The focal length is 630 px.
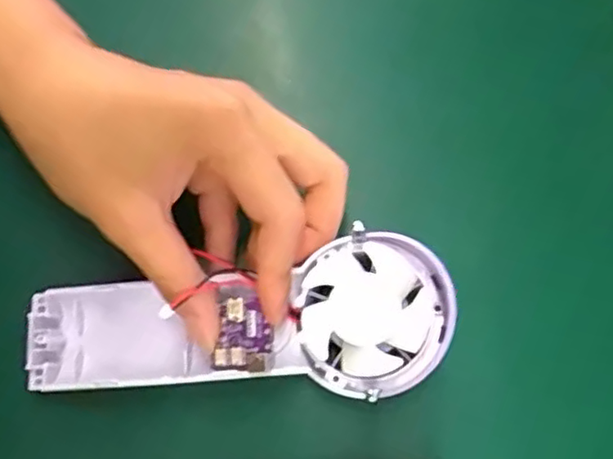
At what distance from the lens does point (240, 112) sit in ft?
0.750

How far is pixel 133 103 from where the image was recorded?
0.229m

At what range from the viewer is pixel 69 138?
0.762 ft

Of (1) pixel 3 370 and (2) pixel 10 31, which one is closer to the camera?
(2) pixel 10 31

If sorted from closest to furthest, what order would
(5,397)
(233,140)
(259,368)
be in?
(233,140) → (259,368) → (5,397)

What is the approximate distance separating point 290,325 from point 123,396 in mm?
75

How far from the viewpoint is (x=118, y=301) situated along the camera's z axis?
0.268m

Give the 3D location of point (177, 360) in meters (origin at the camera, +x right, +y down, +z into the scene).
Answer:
(-0.054, 0.055, 0.265)

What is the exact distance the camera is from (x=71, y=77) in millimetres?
237

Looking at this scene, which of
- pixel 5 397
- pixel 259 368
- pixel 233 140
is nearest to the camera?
pixel 233 140

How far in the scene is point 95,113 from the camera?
0.230 m

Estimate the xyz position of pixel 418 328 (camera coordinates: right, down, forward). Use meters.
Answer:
(0.042, 0.037, 0.234)

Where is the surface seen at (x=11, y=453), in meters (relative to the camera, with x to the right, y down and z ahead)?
(-0.146, 0.111, 0.310)

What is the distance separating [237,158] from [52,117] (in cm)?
7.1

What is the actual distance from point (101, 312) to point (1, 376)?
84 mm

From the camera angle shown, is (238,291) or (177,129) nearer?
(177,129)

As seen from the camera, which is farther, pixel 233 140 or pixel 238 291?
pixel 238 291

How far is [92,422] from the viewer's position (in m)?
0.316

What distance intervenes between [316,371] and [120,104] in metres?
0.125

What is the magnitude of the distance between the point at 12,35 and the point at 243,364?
15.6 centimetres

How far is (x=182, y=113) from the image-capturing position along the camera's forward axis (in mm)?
225

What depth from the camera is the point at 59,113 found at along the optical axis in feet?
0.763

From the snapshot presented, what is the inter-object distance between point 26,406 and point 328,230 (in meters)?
0.180
